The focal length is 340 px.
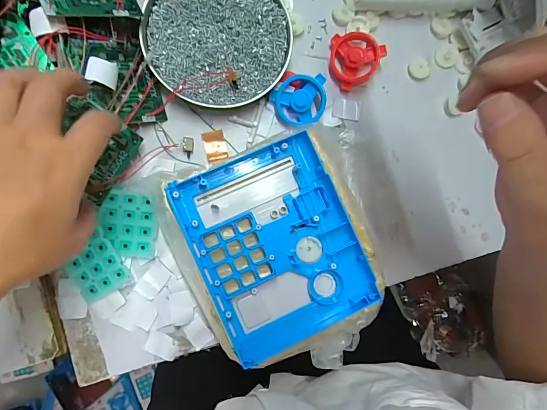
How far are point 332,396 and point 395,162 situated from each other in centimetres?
23.3

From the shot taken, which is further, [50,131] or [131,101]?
[131,101]

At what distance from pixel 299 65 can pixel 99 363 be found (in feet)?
1.123

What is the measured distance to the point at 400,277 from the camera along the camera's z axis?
1.130 ft

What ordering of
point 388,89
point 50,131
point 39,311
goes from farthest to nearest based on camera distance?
point 388,89
point 39,311
point 50,131

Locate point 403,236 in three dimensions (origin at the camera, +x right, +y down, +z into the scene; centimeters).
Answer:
(13.2, 3.2, 34.7)

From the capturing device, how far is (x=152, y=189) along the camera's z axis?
0.990ft

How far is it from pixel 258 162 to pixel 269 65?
101 mm

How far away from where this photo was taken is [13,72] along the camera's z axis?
211 millimetres

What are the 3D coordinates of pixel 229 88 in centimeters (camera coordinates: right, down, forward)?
(-4.3, -11.2, 32.9)

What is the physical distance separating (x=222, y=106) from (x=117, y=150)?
104 millimetres

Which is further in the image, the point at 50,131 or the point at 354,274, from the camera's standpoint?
the point at 354,274

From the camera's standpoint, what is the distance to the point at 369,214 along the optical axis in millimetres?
344

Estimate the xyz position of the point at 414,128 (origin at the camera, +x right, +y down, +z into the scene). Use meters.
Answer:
(0.144, -0.078, 0.349)

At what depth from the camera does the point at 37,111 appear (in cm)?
20.8

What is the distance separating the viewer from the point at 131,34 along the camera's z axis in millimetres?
308

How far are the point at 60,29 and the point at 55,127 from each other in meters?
0.106

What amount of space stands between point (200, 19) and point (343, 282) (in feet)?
0.925

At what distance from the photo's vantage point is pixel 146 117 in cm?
31.6

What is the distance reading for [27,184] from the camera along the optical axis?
0.192 metres

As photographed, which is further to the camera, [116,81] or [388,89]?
[388,89]

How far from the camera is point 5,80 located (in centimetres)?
20.7

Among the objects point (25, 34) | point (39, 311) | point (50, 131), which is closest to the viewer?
point (50, 131)
